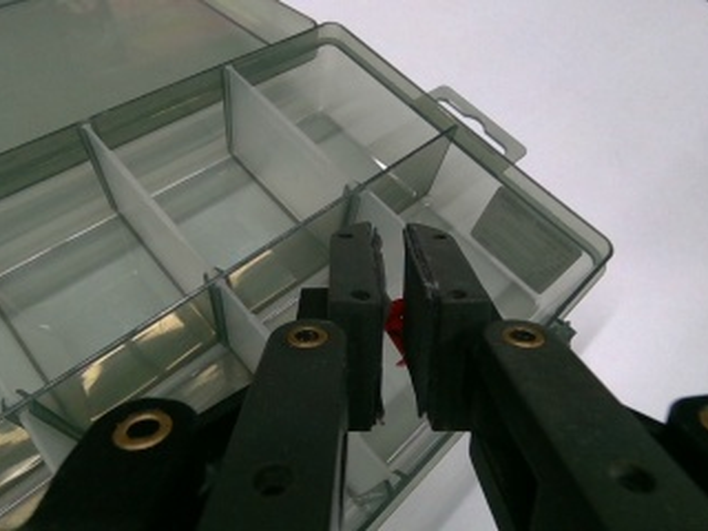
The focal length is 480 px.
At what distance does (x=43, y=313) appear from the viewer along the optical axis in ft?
0.48

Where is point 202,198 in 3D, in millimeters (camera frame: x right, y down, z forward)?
(-57, -25, 180)

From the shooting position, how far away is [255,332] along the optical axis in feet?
0.38

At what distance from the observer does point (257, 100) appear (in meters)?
0.15

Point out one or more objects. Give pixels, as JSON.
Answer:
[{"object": "small red pushpin", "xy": [397, 324]}]

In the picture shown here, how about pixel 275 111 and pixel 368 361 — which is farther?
pixel 275 111

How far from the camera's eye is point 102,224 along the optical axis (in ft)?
0.55

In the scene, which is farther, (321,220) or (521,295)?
(521,295)

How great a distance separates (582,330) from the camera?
177mm

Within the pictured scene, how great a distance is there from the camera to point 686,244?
20.8cm

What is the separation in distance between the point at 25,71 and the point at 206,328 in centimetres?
14.3

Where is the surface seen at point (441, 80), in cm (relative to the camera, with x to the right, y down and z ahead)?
(4.4, -9.3, 24.0)

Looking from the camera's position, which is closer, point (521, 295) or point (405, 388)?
point (405, 388)

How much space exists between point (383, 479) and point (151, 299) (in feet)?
0.32

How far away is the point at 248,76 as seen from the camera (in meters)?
0.17

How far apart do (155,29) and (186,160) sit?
78 mm

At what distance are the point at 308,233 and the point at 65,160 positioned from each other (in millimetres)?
75

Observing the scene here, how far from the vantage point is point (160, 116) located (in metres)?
0.15
